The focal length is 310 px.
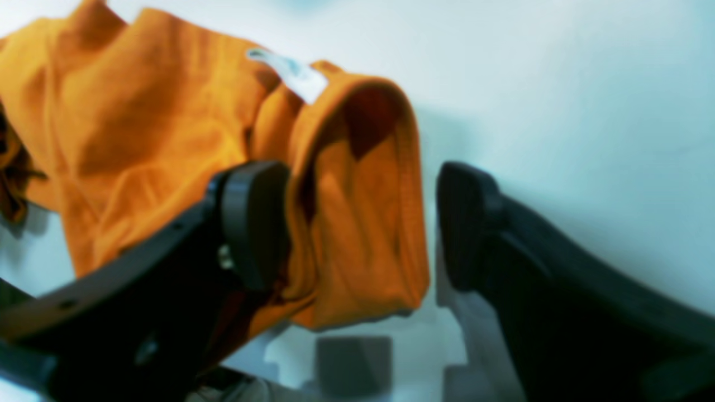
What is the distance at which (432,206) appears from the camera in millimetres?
123

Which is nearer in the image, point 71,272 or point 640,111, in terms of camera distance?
point 640,111

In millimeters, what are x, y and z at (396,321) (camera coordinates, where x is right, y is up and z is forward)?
(17, -53, 135)

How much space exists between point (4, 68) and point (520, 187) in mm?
242

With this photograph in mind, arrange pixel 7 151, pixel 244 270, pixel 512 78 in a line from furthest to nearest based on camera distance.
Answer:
pixel 7 151
pixel 512 78
pixel 244 270

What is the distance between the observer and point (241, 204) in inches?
2.99

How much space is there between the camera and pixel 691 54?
0.326ft

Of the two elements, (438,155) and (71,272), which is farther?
(71,272)

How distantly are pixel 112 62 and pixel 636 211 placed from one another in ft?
0.688

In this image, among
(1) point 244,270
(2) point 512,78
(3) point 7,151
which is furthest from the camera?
(3) point 7,151

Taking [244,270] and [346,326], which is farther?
[346,326]

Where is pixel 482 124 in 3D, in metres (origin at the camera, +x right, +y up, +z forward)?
(0.048, 0.030, 0.119)

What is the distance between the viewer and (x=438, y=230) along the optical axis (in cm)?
12.2

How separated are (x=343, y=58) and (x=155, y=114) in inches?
3.35

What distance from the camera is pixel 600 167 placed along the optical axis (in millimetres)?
109

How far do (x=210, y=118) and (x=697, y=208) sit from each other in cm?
18.4

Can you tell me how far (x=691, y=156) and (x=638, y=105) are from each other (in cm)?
2.4

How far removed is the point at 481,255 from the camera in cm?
7.9

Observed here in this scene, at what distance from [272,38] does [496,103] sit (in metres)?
0.103

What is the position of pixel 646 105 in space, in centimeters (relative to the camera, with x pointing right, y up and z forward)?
(9.9, 3.3, 10.4)

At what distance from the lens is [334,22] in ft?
0.436

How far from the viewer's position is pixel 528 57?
11.3 cm

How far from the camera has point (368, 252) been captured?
0.096 m
